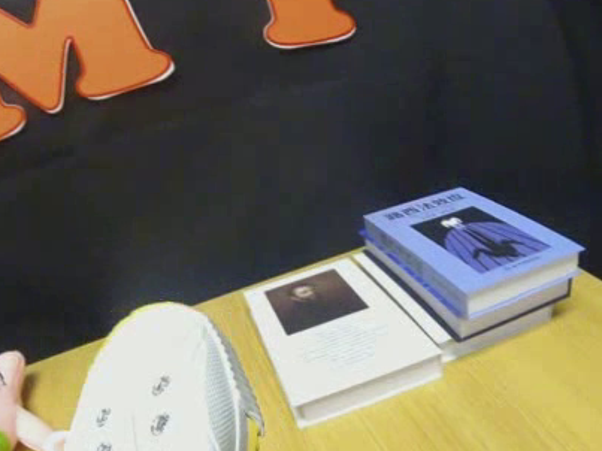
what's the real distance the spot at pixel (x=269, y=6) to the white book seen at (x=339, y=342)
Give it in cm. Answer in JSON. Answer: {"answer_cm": 58.7}
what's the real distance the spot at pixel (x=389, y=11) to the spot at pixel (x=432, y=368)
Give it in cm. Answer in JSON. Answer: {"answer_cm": 65.7}
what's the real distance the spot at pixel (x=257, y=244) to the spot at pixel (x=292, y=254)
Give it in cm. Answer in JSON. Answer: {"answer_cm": 6.4}
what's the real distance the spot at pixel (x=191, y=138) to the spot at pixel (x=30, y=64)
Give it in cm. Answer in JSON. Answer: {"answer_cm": 28.6}
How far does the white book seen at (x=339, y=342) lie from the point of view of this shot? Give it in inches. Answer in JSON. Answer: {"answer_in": 19.8}
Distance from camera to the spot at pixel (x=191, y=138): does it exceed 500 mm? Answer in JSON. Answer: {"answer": true}
